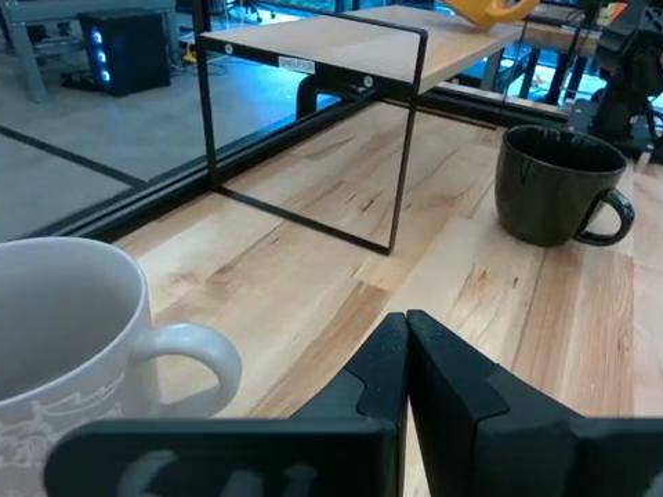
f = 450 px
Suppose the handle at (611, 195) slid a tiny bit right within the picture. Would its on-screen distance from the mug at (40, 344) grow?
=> yes
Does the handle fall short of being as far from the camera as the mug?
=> no
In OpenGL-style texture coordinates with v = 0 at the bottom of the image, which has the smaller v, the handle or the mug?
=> the mug
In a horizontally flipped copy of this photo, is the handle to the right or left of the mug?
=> left
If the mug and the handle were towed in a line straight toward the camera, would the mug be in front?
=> yes
